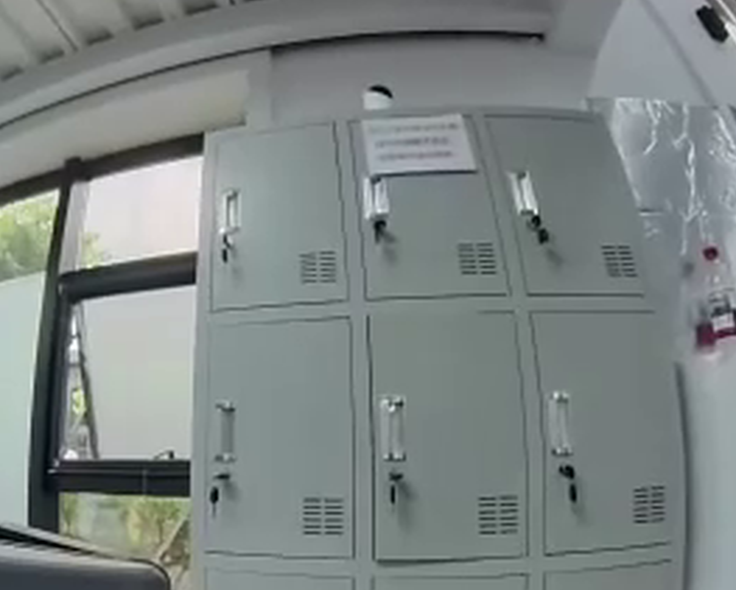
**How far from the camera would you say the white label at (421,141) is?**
93cm.

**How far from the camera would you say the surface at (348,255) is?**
82cm.

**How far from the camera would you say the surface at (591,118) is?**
99cm.

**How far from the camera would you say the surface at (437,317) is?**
78cm.

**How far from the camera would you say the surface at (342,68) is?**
167cm.

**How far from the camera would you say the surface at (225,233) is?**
84cm.

